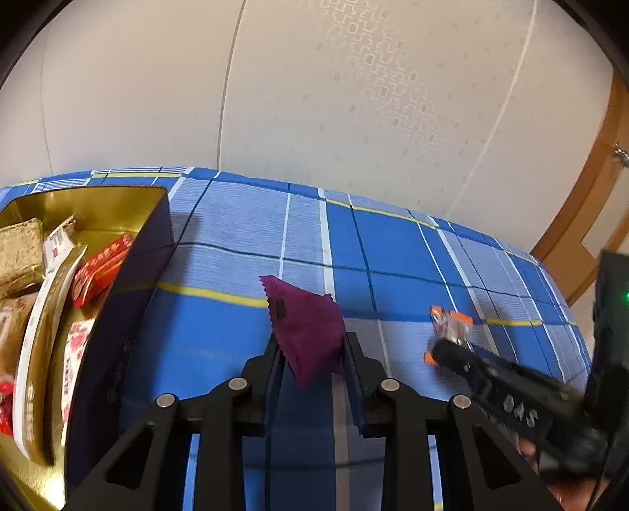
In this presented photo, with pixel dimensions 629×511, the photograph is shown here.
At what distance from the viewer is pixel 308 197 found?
0.903 ft

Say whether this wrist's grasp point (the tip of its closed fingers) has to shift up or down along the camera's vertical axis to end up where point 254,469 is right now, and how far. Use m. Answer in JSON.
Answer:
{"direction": "down", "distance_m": 0.065}

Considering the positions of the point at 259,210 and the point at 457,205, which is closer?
the point at 259,210

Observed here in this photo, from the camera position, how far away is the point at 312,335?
0.347 feet

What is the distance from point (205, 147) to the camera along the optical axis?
11.38 inches

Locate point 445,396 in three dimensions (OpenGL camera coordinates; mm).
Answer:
(94, -87, -136)

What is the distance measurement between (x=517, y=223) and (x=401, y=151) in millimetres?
383

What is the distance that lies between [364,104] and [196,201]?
0.248 metres

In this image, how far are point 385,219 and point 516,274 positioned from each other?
9.66 inches

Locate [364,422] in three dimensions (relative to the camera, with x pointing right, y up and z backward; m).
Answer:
(0.016, -0.047, -0.064)

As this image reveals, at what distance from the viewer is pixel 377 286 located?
0.654 ft

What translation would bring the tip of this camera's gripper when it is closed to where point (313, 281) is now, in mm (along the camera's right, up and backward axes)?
(0, 28, -58)

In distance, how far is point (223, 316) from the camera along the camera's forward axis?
0.150 m

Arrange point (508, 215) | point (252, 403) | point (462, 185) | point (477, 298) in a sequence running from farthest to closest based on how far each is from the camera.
point (508, 215) > point (462, 185) > point (477, 298) > point (252, 403)

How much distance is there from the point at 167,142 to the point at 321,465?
40.5 cm

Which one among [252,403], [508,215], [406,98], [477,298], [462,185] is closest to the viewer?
[252,403]

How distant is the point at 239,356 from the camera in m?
0.134

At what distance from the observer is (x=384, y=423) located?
63mm

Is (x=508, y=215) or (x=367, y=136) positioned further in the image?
(x=508, y=215)

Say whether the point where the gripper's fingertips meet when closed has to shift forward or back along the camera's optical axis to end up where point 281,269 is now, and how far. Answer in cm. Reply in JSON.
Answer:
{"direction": "forward", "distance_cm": 5.9}

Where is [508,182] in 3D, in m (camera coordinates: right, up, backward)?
(0.398, 0.185, -0.343)

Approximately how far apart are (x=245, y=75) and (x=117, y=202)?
0.217m

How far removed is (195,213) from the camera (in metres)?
0.214

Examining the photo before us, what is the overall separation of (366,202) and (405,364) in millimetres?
217

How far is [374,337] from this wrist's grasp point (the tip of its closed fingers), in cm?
5.6

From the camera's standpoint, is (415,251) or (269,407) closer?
(269,407)

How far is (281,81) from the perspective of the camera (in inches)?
9.20
